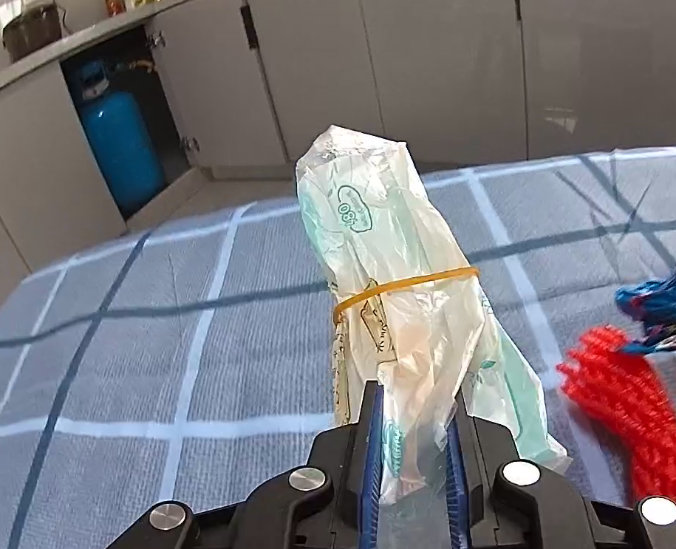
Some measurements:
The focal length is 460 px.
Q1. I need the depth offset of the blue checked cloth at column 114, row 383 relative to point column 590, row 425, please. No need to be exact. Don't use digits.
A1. ten centimetres

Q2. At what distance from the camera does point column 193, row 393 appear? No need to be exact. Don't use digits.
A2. twenty-six centimetres

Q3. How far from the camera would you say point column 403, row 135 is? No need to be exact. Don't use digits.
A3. one hundred thirty-two centimetres

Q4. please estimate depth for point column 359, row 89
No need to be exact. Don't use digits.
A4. one hundred twenty-eight centimetres

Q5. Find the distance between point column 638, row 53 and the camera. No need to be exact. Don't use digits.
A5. eighty-three centimetres

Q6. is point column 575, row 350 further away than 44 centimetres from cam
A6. no

